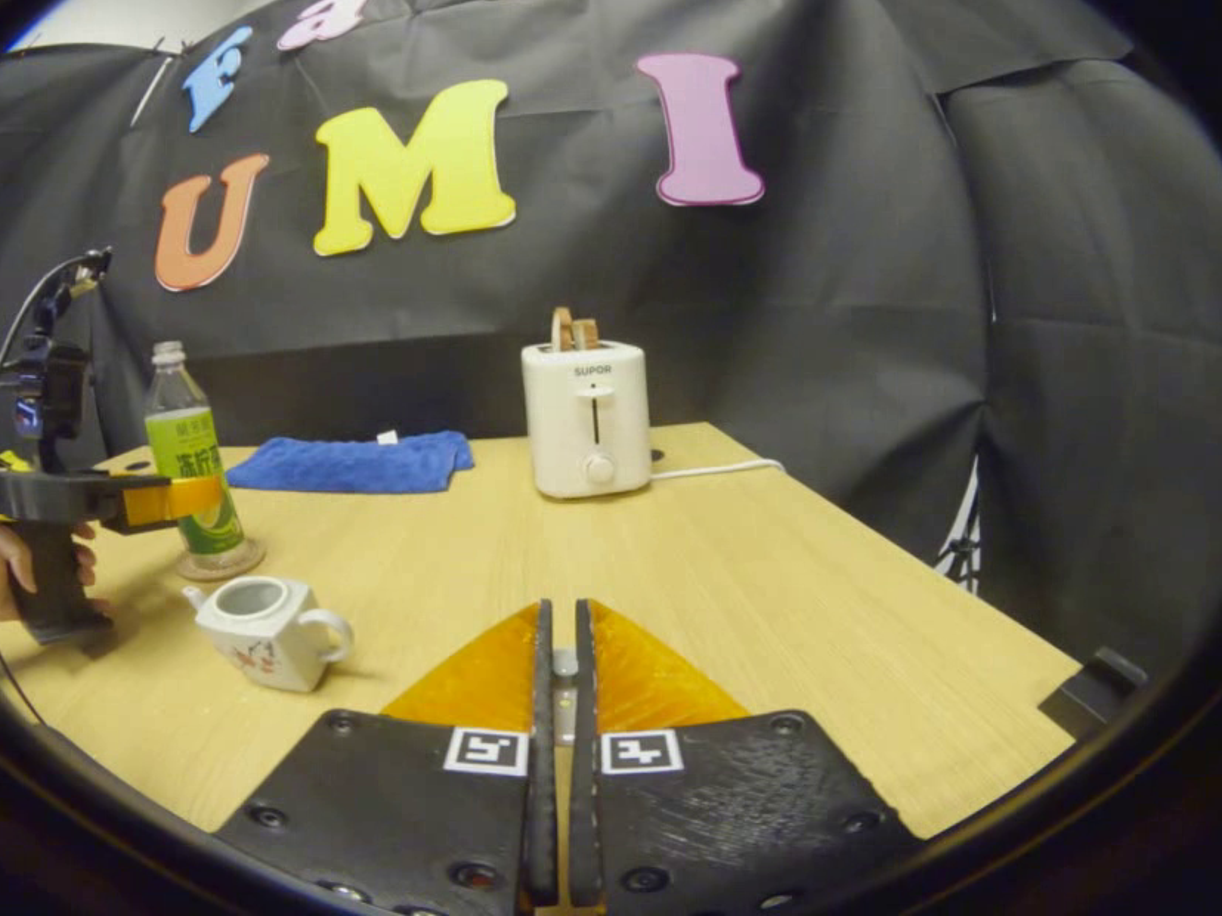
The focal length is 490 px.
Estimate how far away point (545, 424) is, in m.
0.501
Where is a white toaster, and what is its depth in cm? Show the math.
Location: (584, 386)
Opposite edges: (526, 423), (647, 414)
Apparent size = √((647 - 526)² + (423 - 414)²) = 121 px
Actual size ≈ 12.6 cm
Distance = focal length · actual size / apparent size = 490 · 12.6 / 121 = 51.0 cm
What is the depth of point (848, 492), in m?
0.708
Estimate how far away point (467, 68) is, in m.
0.624
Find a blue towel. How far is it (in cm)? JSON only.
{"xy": [407, 467], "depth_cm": 62.9}
